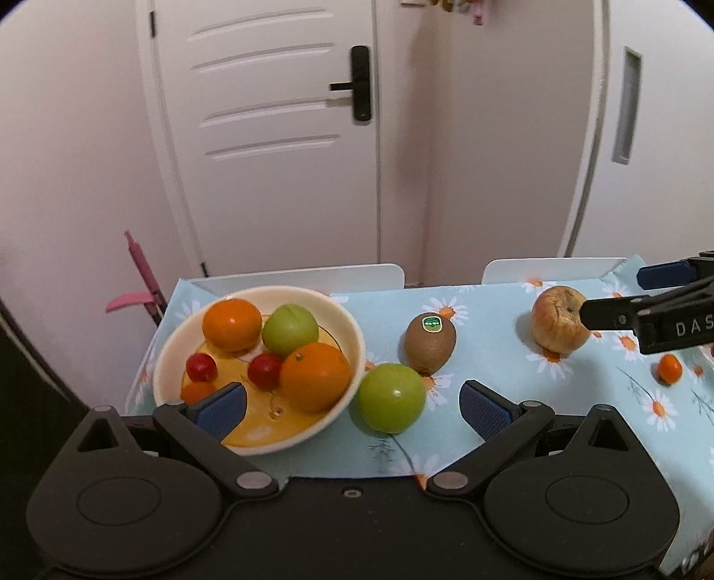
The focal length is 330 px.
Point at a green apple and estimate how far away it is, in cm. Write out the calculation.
Pixel: (392, 397)
Edge pixels: (371, 428), (411, 368)
Span in the image = sqrt((411 - 371)^2 + (428 - 368)^2) = 72 px
True span: about 5.6 cm
Distance from the camera = focal length * true span / span in the image = 330 * 5.6 / 72 = 25.7 cm
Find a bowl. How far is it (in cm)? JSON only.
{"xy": [357, 332], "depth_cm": 30.3}
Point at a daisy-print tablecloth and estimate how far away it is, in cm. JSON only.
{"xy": [491, 348], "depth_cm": 32.4}
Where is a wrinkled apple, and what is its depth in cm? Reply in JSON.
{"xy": [559, 319], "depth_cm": 28.1}
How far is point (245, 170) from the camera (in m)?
1.095
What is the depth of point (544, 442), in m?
0.081
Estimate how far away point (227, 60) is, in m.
0.825
